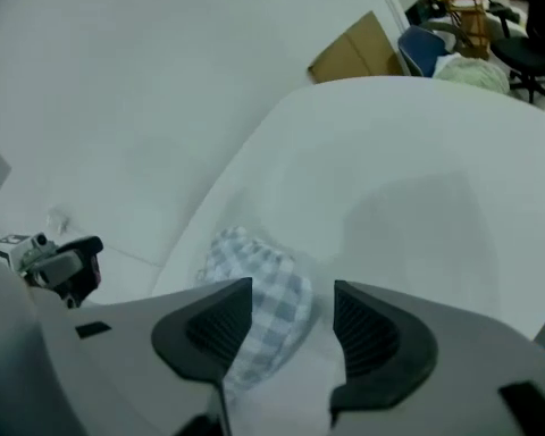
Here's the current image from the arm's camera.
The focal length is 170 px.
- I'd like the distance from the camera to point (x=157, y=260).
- 0.688 meters
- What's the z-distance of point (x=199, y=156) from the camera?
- 0.572 meters
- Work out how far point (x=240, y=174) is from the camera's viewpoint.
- 0.399 meters
